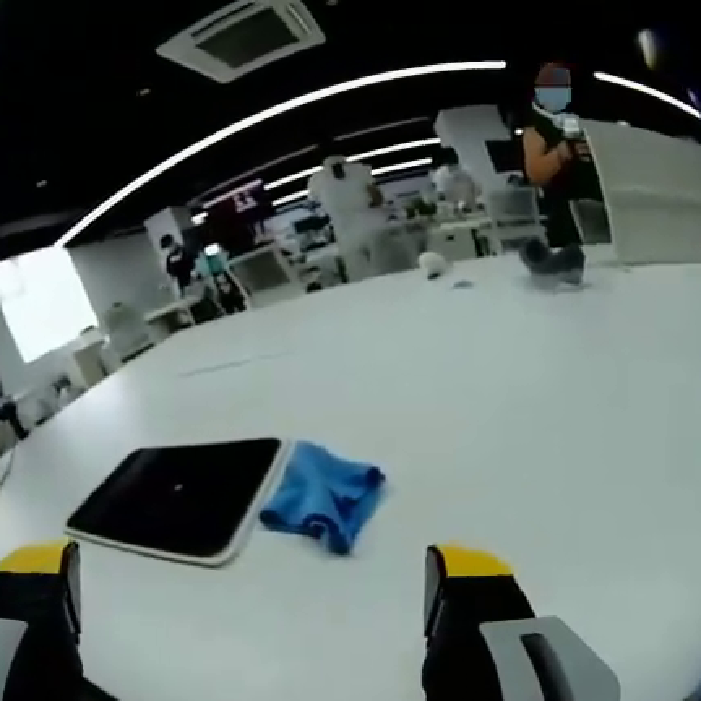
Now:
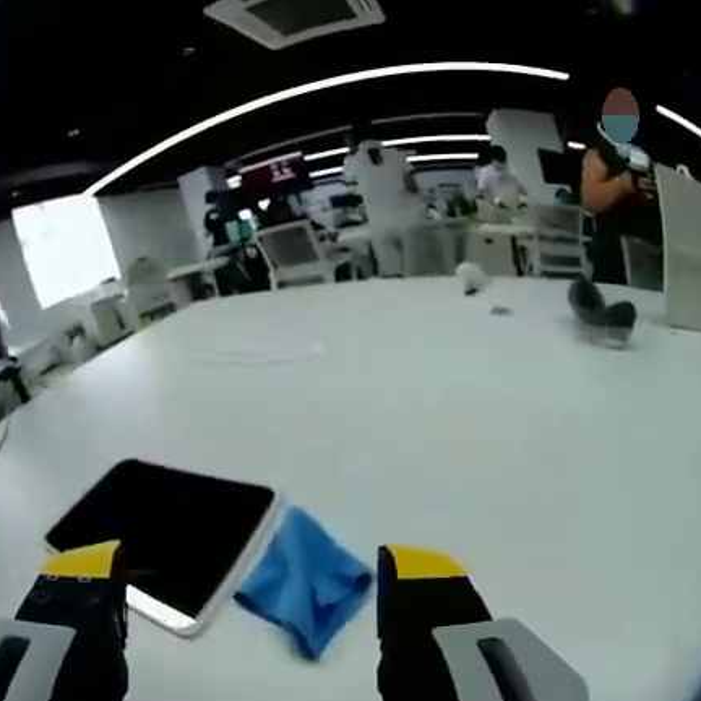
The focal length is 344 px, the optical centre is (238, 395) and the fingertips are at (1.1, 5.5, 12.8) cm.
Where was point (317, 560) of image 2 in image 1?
[331, 471]
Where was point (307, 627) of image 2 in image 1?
[333, 514]
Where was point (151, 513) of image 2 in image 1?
[165, 484]
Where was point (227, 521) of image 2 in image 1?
[239, 471]
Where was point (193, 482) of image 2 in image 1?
[201, 451]
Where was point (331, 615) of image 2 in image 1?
[354, 508]
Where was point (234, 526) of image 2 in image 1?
[247, 474]
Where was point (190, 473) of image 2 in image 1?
[197, 445]
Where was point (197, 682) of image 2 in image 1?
[235, 602]
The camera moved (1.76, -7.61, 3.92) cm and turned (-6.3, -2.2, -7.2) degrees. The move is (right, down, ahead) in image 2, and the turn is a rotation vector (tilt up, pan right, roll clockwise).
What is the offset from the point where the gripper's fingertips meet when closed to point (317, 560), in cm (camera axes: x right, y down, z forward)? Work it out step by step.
Same point in image 1: (331, 471)
Lens distortion: too large to triangulate
Depth ≈ 21.6 cm
Right of the camera ≈ 5.5 cm
Down from the camera ≈ 11.5 cm
Offset = (right, down, depth) − fingertips = (5.5, 11.5, 21.6) − (1.1, 5.5, 12.8) = (4.4, 6.0, 8.8) cm
Between the fingers? no
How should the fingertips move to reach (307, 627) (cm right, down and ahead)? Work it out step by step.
Same point in image 1: (333, 514)
Lens distortion: too large to triangulate
Depth ≈ 16.6 cm
Right of the camera ≈ 4.1 cm
Down from the camera ≈ 13.6 cm
Offset = (right, down, depth) − fingertips = (4.1, 13.6, 16.6) − (1.1, 5.5, 12.8) = (3.0, 8.1, 3.8) cm
Between the fingers? no
